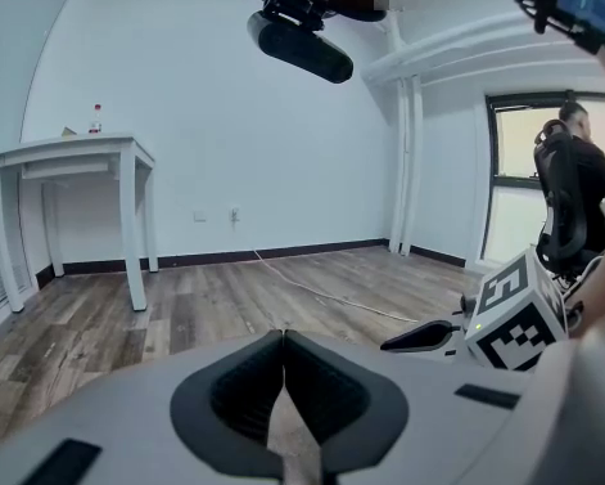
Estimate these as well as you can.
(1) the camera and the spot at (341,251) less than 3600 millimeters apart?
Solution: yes
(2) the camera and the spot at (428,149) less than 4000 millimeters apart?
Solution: yes
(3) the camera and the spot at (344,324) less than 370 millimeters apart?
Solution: no
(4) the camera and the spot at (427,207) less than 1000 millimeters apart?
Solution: no
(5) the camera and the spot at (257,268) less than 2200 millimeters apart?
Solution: yes
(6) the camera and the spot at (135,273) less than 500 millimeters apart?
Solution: no
